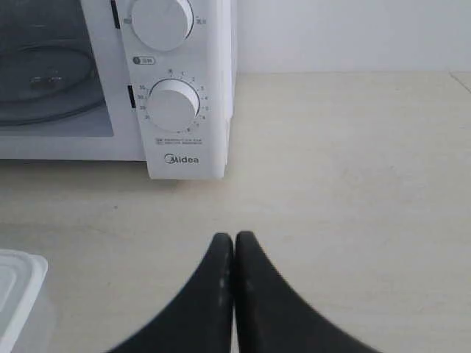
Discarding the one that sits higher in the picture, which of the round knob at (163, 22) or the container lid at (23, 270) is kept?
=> the container lid
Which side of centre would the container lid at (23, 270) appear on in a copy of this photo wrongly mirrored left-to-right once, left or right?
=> right
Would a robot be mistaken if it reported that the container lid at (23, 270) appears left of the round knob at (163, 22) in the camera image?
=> no
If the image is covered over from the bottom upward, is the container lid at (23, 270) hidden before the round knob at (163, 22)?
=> yes
